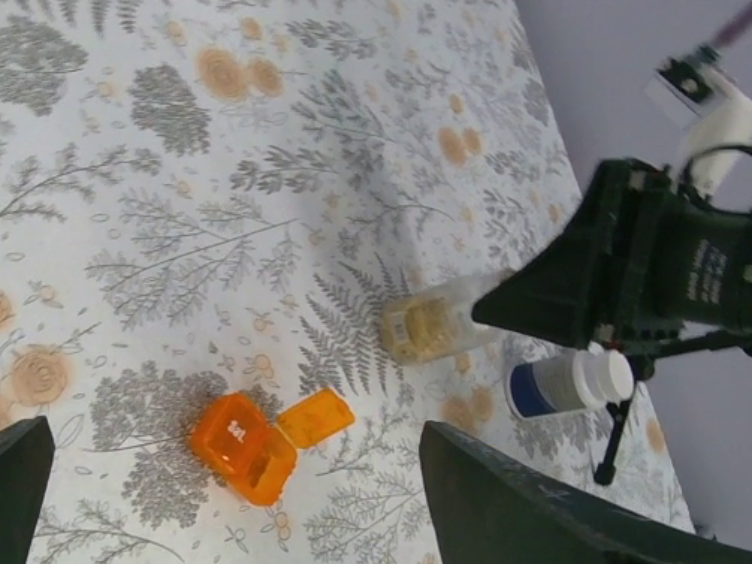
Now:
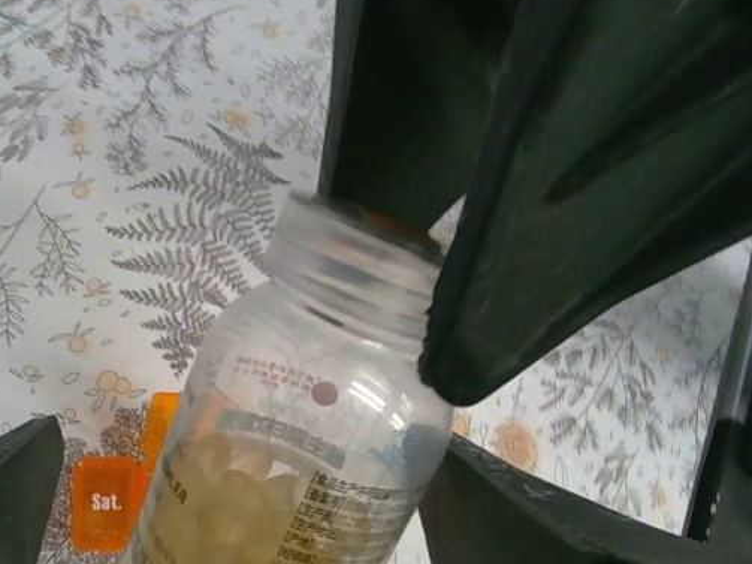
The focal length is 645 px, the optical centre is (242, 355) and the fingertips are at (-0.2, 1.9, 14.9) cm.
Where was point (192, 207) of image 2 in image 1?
[364, 304]
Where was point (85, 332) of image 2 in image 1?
[268, 322]
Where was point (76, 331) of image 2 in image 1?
[264, 317]
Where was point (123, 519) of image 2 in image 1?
[238, 452]
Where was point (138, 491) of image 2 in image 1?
[256, 441]
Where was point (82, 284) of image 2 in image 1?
[283, 293]
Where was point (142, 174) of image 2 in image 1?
[351, 261]
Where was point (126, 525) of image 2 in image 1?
[237, 458]
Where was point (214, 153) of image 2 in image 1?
[393, 285]
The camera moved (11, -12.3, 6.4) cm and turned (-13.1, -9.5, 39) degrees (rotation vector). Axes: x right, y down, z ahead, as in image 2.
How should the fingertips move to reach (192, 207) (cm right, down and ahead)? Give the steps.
In image 1: (364, 304)
Lens distortion: small
With the camera's turn undone = (364, 304) rotated by (13.1, 9.5, -39) degrees = (364, 45)
Shift in x = 364 - 192 = 172 px
Pixels from centre = 364 - 242 = 122 px
Depth = (focal length × move right - pixels from centre × move ahead) / shift = (645 × 11 - 122 × 6.4) / 172 = (7095 - 780.8) / 172 = 6314.2 / 172 = 36.7 cm
Right of the camera = (x - centre x) × depth / focal length = (192 - 242) × 36.7 / 645 = -2.8 cm
Down from the camera = (y - centre y) × depth / focal length = (207 - 355) × 36.7 / 645 = -8.4 cm
From the fingertips = (right, down, depth) - fingertips = (-2.8, -8.4, 36.7) - (-0.2, 1.9, 14.9) = (-2.6, -10.3, 21.8) cm
If I closed now, would that point be between the fingertips? no
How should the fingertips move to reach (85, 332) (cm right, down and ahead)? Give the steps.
In image 1: (268, 322)
Lens distortion: small
With the camera's turn undone = (268, 322) rotated by (13.1, 9.5, -39) degrees = (293, 133)
Shift in x = 293 - 85 = 208 px
Pixels from centre = 293 - 242 = 51 px
Depth = (focal length × move right - pixels from centre × move ahead) / shift = (645 × 11 - 51 × 6.4) / 208 = (7095 - 326.4) / 208 = 6768.6 / 208 = 32.5 cm
Right of the camera = (x - centre x) × depth / focal length = (85 - 242) × 32.5 / 645 = -7.9 cm
Down from the camera = (y - centre y) × depth / focal length = (332 - 355) × 32.5 / 645 = -1.2 cm
From the fingertips = (right, down, depth) - fingertips = (-7.9, -1.2, 32.5) - (-0.2, 1.9, 14.9) = (-7.7, -3.1, 17.6) cm
If I closed now, would that point be between the fingertips? no
